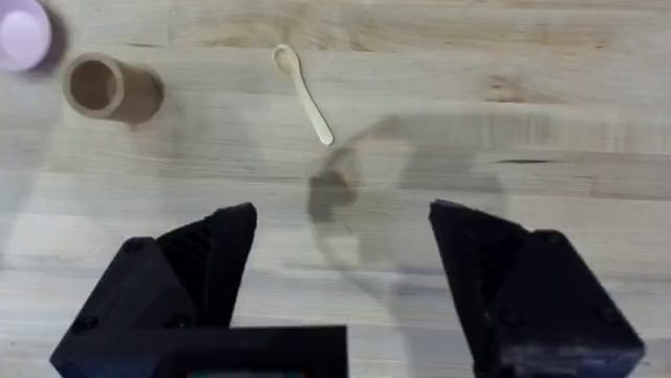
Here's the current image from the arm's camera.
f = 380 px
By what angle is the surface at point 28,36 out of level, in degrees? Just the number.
5

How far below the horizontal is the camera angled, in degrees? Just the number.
83

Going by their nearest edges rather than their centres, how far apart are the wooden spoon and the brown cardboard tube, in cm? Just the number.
11.9

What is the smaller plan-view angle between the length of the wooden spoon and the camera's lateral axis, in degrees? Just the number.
60

